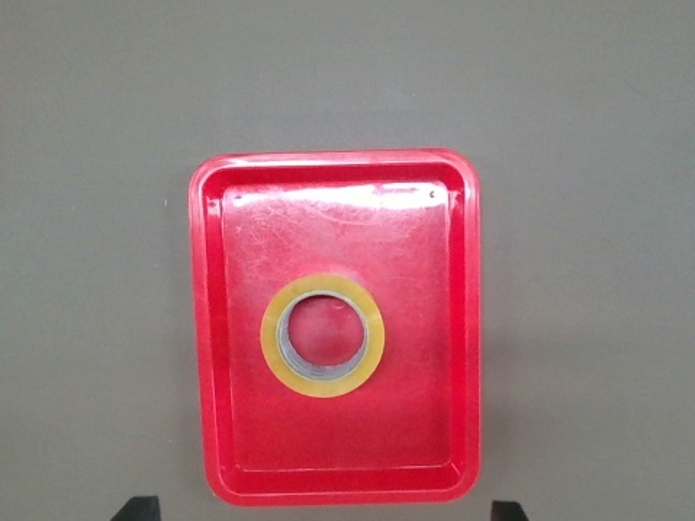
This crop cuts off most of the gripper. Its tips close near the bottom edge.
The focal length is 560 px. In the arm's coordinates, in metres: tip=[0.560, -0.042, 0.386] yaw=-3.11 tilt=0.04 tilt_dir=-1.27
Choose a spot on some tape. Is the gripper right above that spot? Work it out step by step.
Tape: pixel (324, 335)
Going straight down, the gripper lands at: (357, 339)
Offset right in the image ≈ -0.032 m
Offset up in the image ≈ 0.003 m
Image right, in the arm's axes = (cos(yaw), sin(yaw)) = (cos(-3.11), sin(-3.11)) = (-1.000, -0.032)
Image up, in the arm's axes = (-sin(yaw), cos(yaw)) = (0.032, -1.000)
Move = offset right × image right + offset up × image up = -0.032 × (-1.000, -0.032) + 0.003 × (0.032, -1.000) = (0.032, -0.002) m
Target = tip + move = (0.560, -0.042) + (0.032, -0.002) = (0.592, -0.044) m
Distance to move = √(0.032² + (-0.002)²) = 0.032 m
Lined up (within 0.02 m)? 0.032 ≥ 0.02, so no
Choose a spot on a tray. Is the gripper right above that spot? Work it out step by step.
Tray: pixel (227, 452)
Going straight down, the gripper lands at: (357, 339)
Offset right in the image ≈ -0.129 m
Offset up in the image ≈ -0.109 m
Image right, in the arm's axes = (cos(yaw), sin(yaw)) = (cos(-3.11), sin(-3.11)) = (-1.000, -0.032)
Image up, in the arm's axes = (-sin(yaw), cos(yaw)) = (0.032, -1.000)
Move = offset right × image right + offset up × image up = -0.129 × (-1.000, -0.032) + (-0.109) × (0.032, -1.000) = (0.126, 0.113) m
Target = tip + move = (0.560, -0.042) + (0.126, 0.113) = (0.686, 0.071) m
Distance to move = √(0.126² + 0.113²) = 0.169 m
Lined up (within 0.02 m)? 0.169 ≥ 0.02, so no
